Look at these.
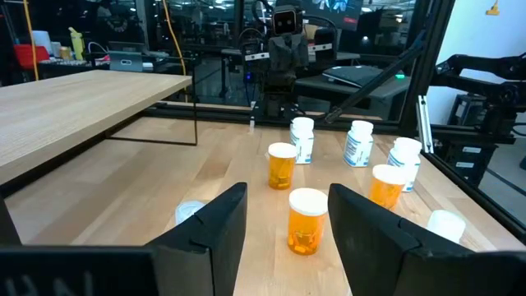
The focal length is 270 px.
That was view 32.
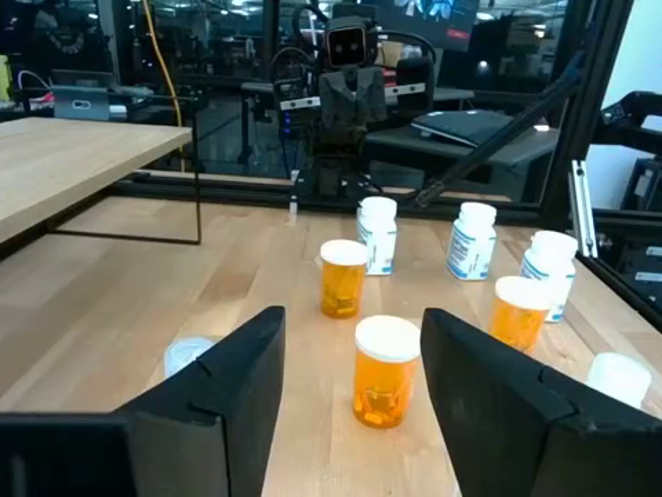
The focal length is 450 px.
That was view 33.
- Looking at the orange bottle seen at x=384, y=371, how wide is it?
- Just about 40 millimetres.
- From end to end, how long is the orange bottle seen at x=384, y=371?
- Roughly 77 millimetres at its longest.
